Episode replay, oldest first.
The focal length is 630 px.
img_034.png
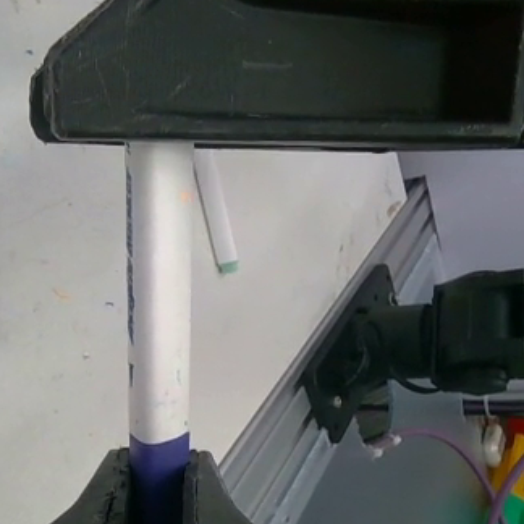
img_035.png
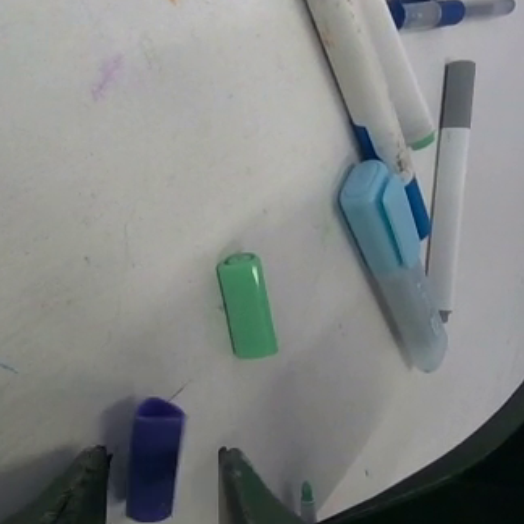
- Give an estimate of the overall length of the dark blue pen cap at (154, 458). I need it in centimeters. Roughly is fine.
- approx. 3 cm
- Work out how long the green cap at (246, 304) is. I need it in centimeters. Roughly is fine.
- approx. 3 cm
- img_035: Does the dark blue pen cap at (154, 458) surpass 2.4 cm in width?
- no
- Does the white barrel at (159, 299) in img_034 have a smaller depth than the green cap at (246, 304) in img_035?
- yes
